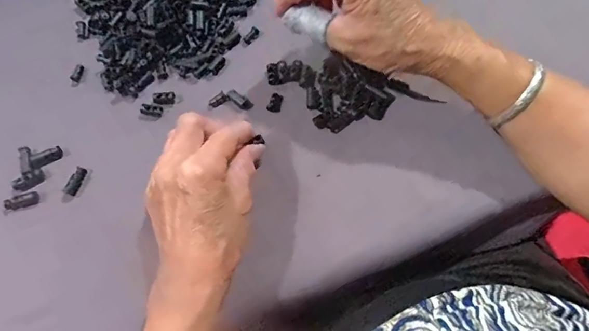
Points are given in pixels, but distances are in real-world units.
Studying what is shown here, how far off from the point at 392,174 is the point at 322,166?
0.190ft

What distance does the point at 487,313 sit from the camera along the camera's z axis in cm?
28.3

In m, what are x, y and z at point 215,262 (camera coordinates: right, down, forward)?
(-0.051, 0.062, 0.257)

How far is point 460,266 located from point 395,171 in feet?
0.413

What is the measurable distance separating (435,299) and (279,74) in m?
0.223

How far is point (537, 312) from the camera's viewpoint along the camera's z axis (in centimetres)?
29.4

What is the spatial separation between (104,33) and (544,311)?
0.438m

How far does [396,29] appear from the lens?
27.2cm

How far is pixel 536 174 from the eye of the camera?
310 millimetres

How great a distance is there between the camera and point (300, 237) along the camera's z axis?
32.1 cm

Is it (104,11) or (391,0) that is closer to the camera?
(391,0)

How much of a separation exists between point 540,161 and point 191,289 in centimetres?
27.0

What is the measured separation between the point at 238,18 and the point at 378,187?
0.675 ft

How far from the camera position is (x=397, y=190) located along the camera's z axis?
0.330 meters

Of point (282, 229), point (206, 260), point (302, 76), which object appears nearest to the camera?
point (206, 260)

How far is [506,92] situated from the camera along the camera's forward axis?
280 mm

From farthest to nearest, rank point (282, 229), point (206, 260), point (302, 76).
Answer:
point (302, 76) > point (282, 229) > point (206, 260)

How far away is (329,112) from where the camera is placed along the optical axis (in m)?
0.341

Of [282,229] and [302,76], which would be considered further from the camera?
[302,76]

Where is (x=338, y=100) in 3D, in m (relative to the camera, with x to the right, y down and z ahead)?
(0.039, -0.056, 0.349)

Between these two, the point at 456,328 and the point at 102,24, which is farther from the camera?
the point at 102,24

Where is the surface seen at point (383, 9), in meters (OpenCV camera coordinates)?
(0.059, -0.104, 0.268)

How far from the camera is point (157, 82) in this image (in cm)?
36.4
